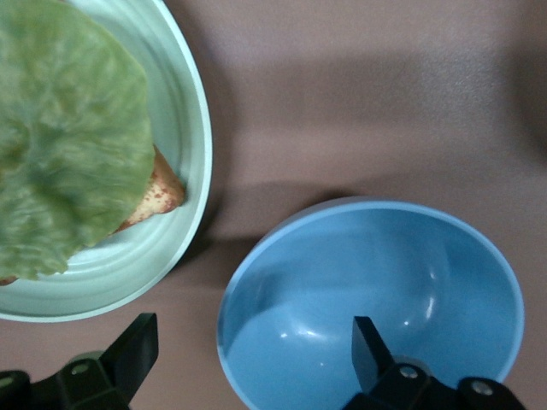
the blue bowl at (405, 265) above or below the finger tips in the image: above
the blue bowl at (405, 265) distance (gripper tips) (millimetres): 89
